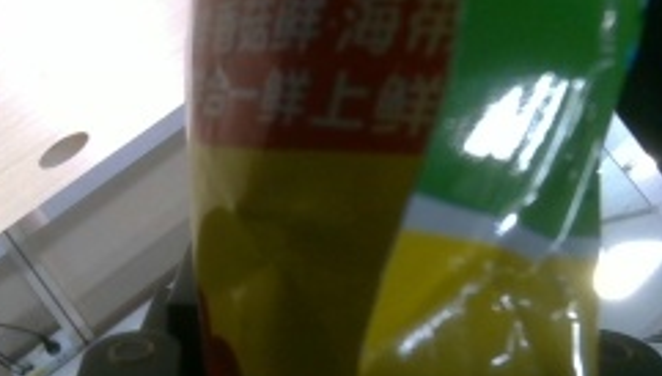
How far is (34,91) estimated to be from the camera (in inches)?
16.35

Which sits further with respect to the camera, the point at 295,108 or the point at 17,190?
the point at 17,190

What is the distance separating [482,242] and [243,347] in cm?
2.7

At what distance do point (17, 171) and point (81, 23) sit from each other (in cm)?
20.3

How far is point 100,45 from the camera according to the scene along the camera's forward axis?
0.422 metres

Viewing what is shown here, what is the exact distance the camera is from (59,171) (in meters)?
0.581

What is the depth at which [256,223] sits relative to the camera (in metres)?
0.060

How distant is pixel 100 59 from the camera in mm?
438

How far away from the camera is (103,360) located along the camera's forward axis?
0.071 m

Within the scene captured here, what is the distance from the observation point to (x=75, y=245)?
175.8 centimetres

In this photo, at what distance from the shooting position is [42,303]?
174.1 centimetres

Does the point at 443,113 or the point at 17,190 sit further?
the point at 17,190

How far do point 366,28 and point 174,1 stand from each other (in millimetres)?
417

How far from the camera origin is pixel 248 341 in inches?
2.45

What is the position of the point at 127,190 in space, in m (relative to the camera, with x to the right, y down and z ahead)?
(-0.622, 0.009, 1.780)

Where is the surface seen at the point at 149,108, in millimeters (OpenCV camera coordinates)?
(-184, -80, 595)

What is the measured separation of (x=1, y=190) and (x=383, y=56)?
1.856 ft

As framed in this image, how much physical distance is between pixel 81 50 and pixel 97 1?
52mm

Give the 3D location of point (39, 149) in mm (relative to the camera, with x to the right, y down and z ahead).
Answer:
(-257, -34, 508)
